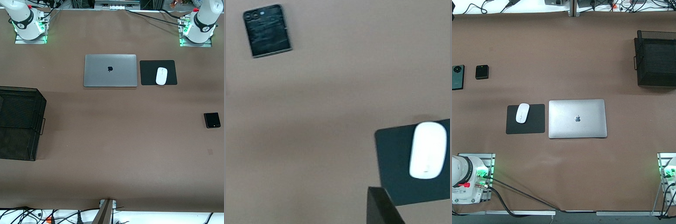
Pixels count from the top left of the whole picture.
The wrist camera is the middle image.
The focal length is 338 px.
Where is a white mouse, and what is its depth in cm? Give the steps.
Pixel: (428, 149)
Edge pixels: (424, 179), (432, 121)
Size in pixels = √((432 - 424)² + (179 - 121)²) = 59 px
Physical size ≈ 11.2 cm
Depth = focal length × physical size / size in pixels = 338 × 11.2 / 59 = 64.2 cm
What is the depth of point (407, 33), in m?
0.59
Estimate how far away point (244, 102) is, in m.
0.63
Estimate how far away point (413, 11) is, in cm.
58.6
